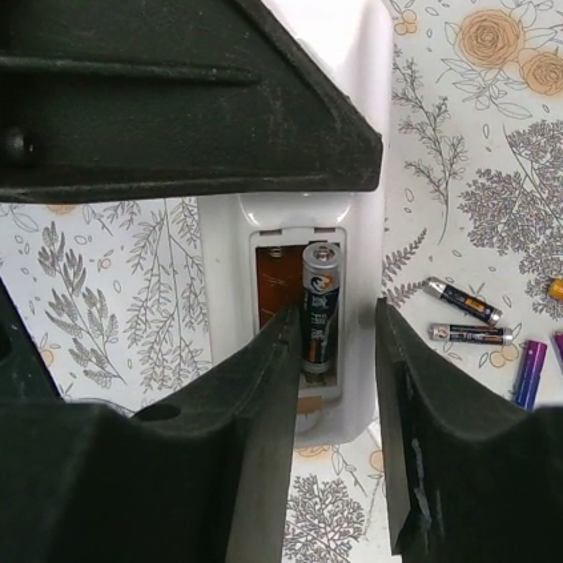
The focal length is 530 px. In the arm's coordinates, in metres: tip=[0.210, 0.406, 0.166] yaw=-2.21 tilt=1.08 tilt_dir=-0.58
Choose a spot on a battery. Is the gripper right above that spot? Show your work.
Battery: at (321, 257)
Where the gripper would land: (339, 316)
Error right in the picture ≈ -0.002 m
Error up in the picture ≈ 0.013 m
Picture right, in the arm's axes = (cos(yaw), sin(yaw)) = (cos(-2.21), sin(-2.21)) = (-0.597, -0.803)
Picture up, in the arm's axes = (-sin(yaw), cos(yaw)) = (0.803, -0.597)
Move = error right × picture right + error up × picture up = -0.002 × (-0.597, -0.803) + 0.013 × (0.803, -0.597) = (0.012, -0.006) m
Target = tip + move = (0.210, 0.406) + (0.012, -0.006) = (0.222, 0.400) m
Length of the move = √(0.012² + (-0.006)²) = 0.013 m
Lined up (within 0.02 m)? 0.013 < 0.02, so yes
